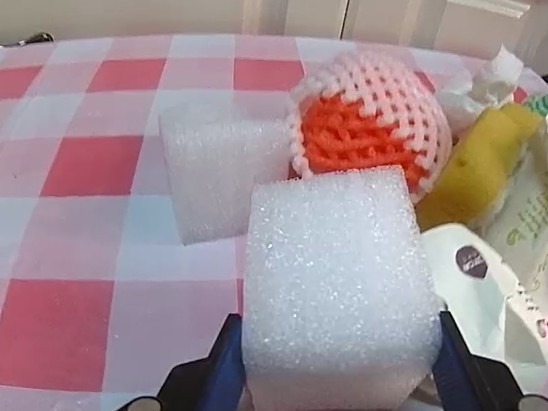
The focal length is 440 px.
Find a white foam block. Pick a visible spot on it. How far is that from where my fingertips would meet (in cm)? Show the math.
Where the fingertips would meet: pixel (339, 331), depth ≈ 13.1 cm
White foam block: pixel (340, 302), depth ≈ 11.5 cm
Ahead = object depth - fingertip depth = 11.5 - 13.1 = -1.6 cm
Right of the fingertips ≈ 0.0 cm
Down from the fingertips ≈ -1.2 cm
Distance = √(ahead² + right² + down²) = √((-1.6)² + 0.0² + (-1.2)²) = 2.0 cm
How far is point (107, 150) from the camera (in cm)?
23.9
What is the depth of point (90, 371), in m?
0.148
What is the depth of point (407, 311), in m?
0.115
